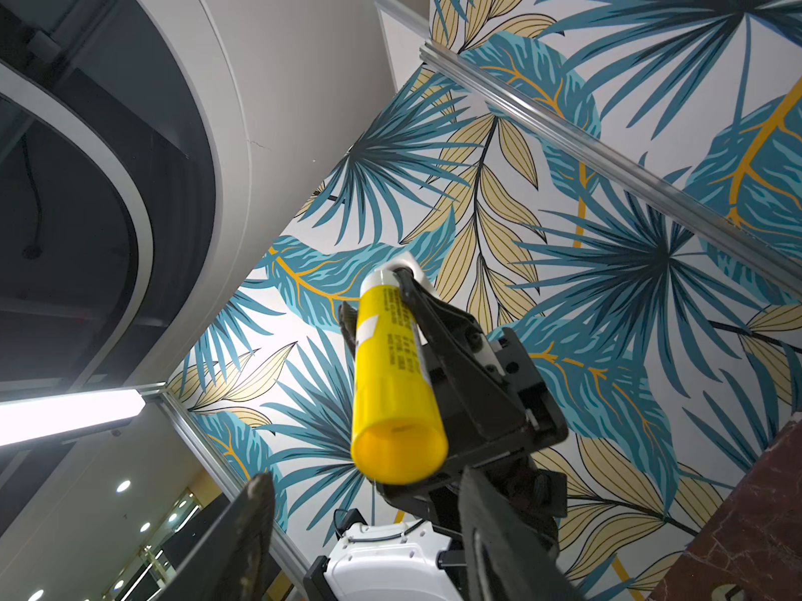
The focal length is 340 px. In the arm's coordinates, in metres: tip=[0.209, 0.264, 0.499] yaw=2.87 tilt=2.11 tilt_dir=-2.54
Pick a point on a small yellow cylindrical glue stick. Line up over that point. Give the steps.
Small yellow cylindrical glue stick: at (400, 445)
Going straight down, the gripper lands at: (367, 489)
Offset right in the picture: about 0.014 m
Offset up in the picture: about -0.006 m, after correcting for the viewing angle (in raw pixels, the point is above the landing spot)
Picture right, in the arm's axes = (cos(yaw), sin(yaw)) = (cos(2.87), sin(2.87)) = (-0.963, 0.268)
Picture up, in the arm's axes = (-sin(yaw), cos(yaw)) = (-0.268, -0.963)
Move = offset right * picture right + offset up * picture up = 0.014 * (-0.963, 0.268) + (-0.006) * (-0.268, -0.963) = (-0.012, 0.010) m
New position = tip + move = (0.209, 0.264) + (-0.012, 0.010) = (0.197, 0.274) m
Length of the move = sqrt((-0.012)^2 + 0.010^2) = 0.016 m
Lined up before moving (within 0.02 m)? 0.016 < 0.02, so yes
